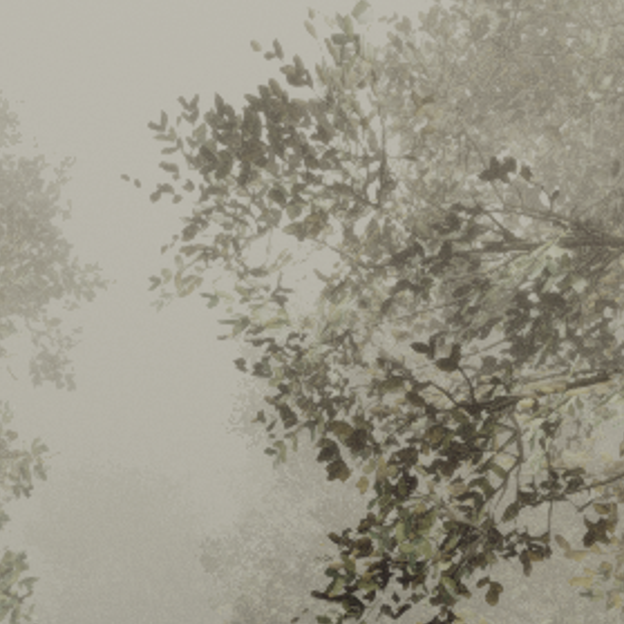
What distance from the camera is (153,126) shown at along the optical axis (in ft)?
17.7

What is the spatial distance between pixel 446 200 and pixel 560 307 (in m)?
1.77

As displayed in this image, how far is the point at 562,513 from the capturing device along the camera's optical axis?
53.0ft

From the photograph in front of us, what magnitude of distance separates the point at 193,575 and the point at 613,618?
25.6m

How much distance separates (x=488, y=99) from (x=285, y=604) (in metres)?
11.6

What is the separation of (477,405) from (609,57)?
385 cm

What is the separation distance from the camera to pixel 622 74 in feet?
26.8

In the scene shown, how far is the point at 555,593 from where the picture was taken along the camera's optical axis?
16855 mm

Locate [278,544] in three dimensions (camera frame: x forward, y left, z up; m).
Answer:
(21.64, 1.07, -7.44)

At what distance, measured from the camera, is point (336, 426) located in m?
4.42

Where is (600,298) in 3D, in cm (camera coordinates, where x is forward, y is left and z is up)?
(542, -208, 3)

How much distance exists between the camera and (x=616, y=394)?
4280mm

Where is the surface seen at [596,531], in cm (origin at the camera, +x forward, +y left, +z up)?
(441, -179, -141)

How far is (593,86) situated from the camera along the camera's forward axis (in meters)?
6.73

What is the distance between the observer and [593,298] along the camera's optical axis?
5736mm
